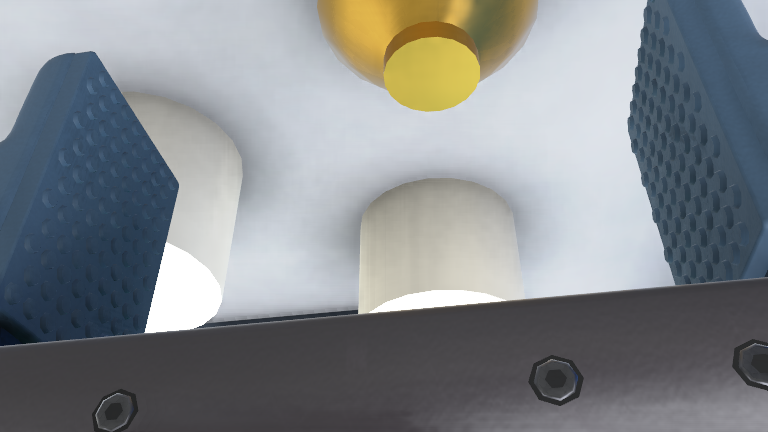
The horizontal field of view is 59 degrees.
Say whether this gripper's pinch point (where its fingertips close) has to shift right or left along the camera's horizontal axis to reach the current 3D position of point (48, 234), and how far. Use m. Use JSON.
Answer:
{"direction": "left", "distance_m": 0.049}

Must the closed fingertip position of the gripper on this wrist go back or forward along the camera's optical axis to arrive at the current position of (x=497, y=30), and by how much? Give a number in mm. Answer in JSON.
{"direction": "forward", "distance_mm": 43}

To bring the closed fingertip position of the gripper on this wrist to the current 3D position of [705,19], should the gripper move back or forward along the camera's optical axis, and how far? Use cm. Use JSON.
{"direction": "back", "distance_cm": 3.2}

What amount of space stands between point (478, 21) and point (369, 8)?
0.027 metres

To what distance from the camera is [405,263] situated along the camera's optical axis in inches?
9.48

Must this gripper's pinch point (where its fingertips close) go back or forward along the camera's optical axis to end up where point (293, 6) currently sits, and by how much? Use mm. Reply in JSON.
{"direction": "forward", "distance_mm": 71}

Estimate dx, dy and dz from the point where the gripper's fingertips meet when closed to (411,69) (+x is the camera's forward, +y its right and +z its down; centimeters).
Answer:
(3.8, 0.8, -1.2)

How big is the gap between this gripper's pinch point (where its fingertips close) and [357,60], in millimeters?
58

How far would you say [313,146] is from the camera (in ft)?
0.810

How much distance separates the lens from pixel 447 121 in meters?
0.237

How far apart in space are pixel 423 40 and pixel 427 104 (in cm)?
2.0

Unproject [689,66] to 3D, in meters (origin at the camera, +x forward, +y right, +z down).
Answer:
(0.096, 0.043, -0.021)

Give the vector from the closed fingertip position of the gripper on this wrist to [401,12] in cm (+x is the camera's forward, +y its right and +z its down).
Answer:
(3.5, 0.5, -2.6)

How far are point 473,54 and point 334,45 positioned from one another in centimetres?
4.4

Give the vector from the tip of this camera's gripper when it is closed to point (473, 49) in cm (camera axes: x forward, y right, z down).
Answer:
(3.6, 2.3, -1.7)

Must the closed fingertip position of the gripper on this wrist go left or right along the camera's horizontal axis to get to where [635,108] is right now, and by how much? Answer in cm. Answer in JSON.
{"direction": "right", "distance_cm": 4.8}

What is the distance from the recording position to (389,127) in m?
0.239

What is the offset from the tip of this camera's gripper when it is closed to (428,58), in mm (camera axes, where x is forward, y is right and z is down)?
(36, 12, -15)

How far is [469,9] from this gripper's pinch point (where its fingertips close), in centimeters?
5.0

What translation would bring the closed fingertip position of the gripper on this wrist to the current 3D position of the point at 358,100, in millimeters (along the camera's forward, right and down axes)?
(100, -7, -15)
